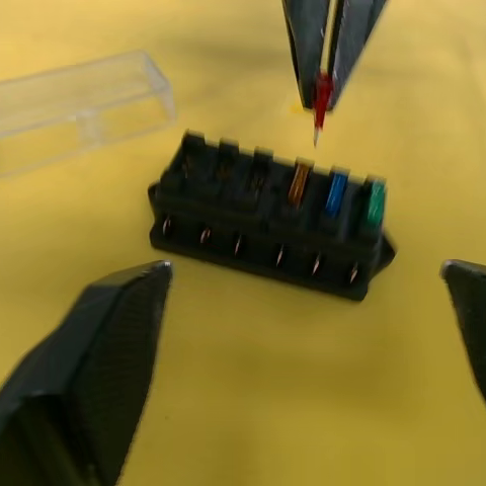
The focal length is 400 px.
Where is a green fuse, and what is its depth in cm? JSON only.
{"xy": [377, 189], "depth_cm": 16.1}
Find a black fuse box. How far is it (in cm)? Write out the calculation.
Location: (257, 213)
Edges: (153, 184), (392, 246)
Span in the image = √((392 − 153)² + (246 − 184)²) = 247 px
True span ≈ 10.3 cm
Distance = focal length × true span / span in the image = 400 × 10.3 / 247 = 16.7 cm
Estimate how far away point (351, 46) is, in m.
0.11
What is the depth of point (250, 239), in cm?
16.4
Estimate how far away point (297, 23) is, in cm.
11.0
